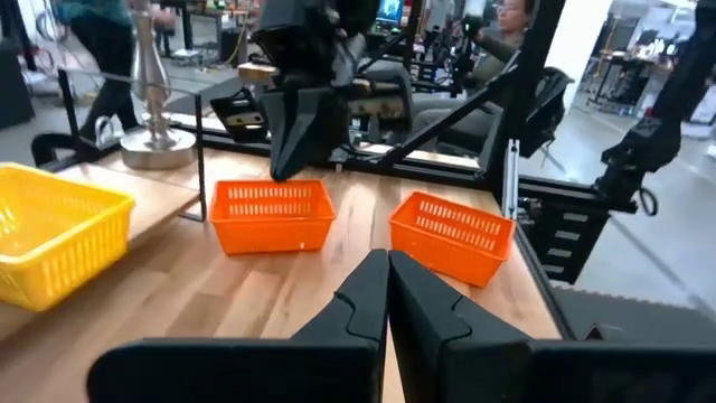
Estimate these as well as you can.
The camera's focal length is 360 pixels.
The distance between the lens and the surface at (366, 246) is 51.6 centimeters.
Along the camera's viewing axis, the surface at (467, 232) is 53.7 centimeters out.
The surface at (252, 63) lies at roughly 181.9 centimeters from the camera.
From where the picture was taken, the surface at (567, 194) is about 72.3 centimeters away.
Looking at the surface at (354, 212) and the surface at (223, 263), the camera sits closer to the surface at (223, 263).
